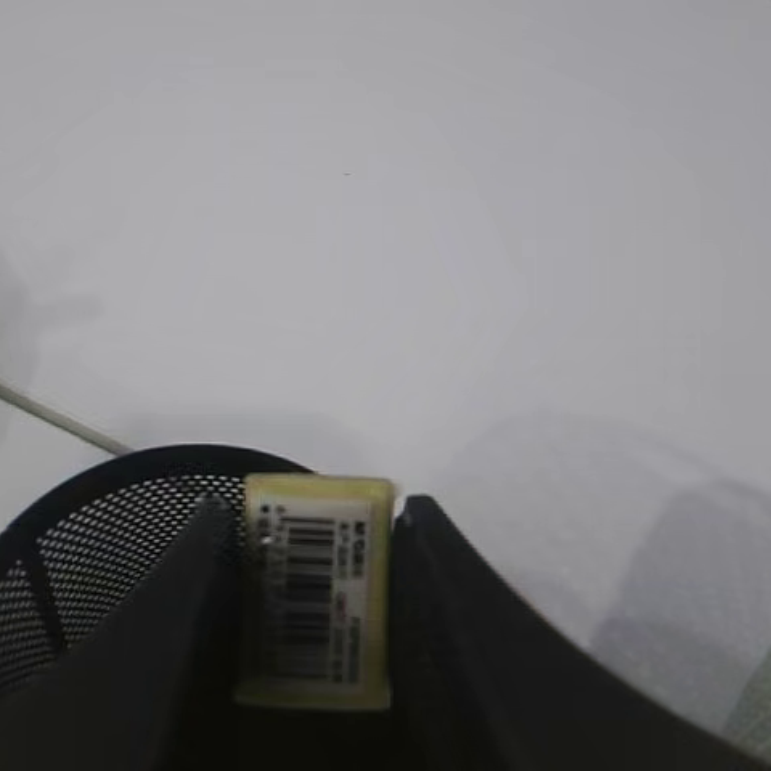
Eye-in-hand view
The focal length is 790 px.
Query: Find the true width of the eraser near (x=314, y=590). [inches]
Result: Maybe 0.7 in.
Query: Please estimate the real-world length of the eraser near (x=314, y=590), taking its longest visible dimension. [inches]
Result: close to 1.2 in
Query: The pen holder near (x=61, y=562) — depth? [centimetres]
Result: Estimated at 15.8 cm.
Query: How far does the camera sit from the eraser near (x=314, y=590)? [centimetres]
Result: It's about 10.8 cm away.
